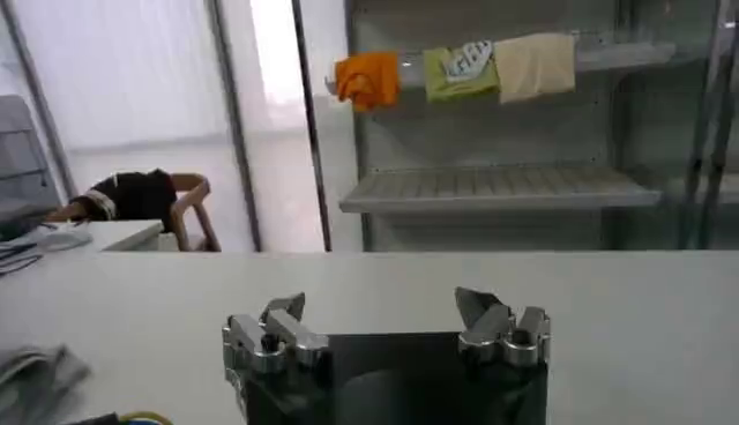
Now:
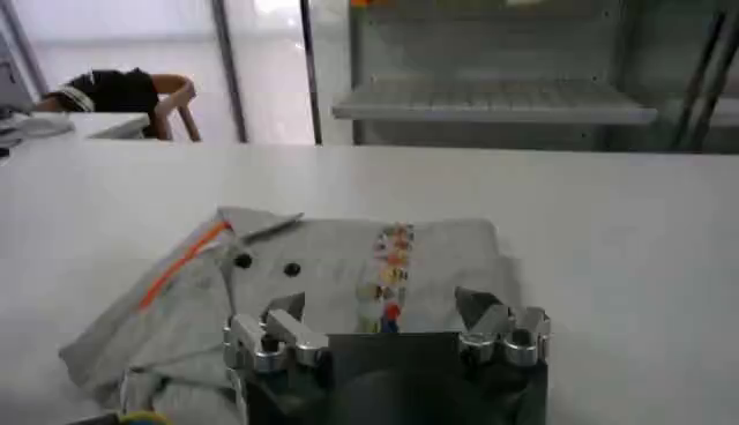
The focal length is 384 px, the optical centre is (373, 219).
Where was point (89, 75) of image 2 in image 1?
[113, 178]
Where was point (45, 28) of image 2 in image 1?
[76, 135]
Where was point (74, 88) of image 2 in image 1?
[98, 191]
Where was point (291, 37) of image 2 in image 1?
[300, 134]
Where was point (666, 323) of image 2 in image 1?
out of view
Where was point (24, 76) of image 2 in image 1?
[56, 181]
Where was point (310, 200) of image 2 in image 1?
[315, 320]
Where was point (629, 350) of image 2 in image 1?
out of view
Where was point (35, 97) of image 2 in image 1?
[64, 201]
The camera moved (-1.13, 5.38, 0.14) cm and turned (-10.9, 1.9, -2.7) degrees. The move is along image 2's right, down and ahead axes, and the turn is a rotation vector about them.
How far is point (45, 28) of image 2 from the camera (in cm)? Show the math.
In image 1: (76, 135)
Lens distortion: small
With the camera's turn undone = (76, 135) rotated by (10.9, -1.9, 2.7) degrees = (40, 34)
Parallax in y = 34 - 28 = 6 px, too small to triangulate
Depth by eye ≈ 198.0 cm
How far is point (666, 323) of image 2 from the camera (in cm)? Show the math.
In image 1: out of view, so can't triangulate
Depth by eye ≈ 27.7 cm
